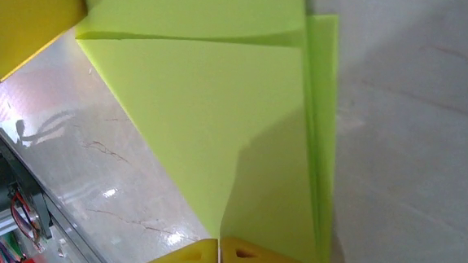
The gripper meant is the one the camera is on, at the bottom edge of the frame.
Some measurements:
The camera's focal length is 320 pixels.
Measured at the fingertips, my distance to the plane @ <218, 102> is 4.7 cm.
